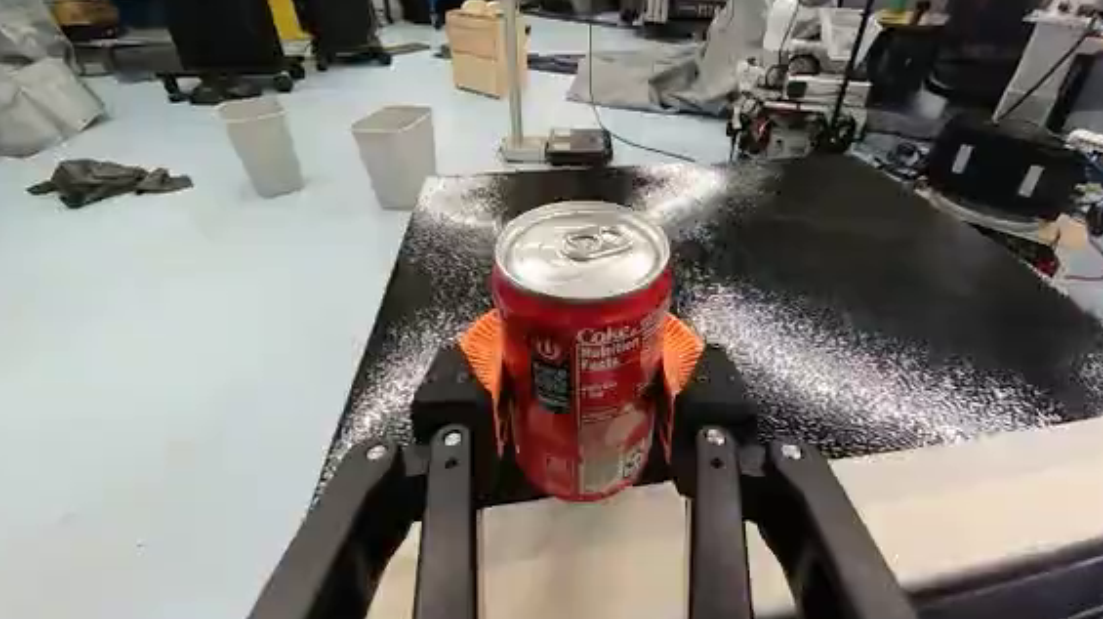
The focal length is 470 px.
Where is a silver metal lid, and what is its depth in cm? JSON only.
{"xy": [576, 250], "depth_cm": 15.5}
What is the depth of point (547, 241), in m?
0.159
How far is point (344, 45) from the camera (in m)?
4.207
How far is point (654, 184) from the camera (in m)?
0.456
